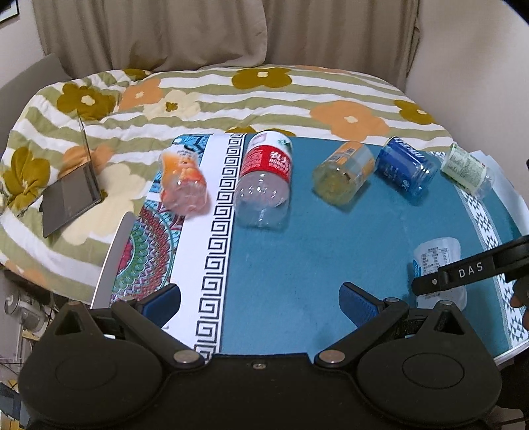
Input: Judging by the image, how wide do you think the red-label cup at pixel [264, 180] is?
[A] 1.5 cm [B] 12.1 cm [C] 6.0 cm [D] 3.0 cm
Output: C
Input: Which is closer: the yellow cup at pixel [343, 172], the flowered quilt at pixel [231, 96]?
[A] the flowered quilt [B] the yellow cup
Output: B
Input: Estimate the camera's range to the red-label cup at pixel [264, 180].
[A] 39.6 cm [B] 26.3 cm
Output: B
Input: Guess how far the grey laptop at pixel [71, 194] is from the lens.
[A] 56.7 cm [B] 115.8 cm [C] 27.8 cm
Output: A
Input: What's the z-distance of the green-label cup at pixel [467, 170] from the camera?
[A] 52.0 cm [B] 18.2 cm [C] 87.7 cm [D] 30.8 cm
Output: D
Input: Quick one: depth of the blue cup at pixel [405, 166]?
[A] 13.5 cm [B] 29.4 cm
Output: B
